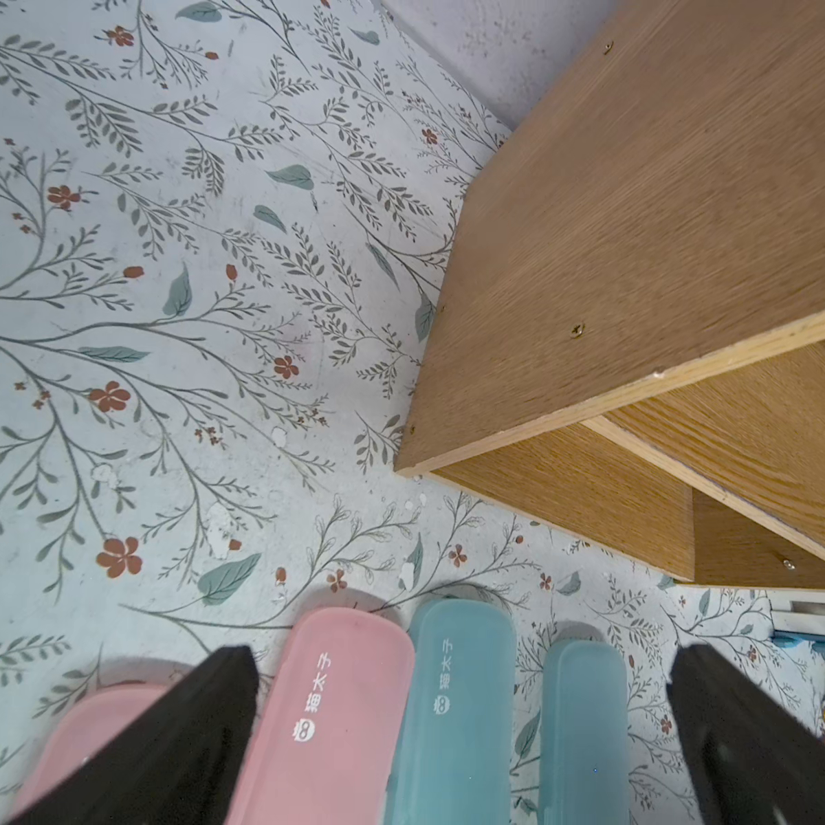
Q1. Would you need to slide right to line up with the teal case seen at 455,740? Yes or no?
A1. No

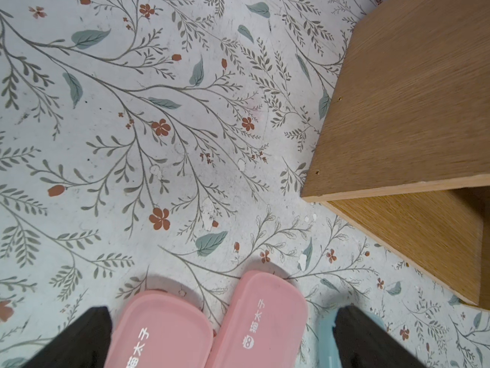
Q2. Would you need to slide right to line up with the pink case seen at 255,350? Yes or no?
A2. Yes

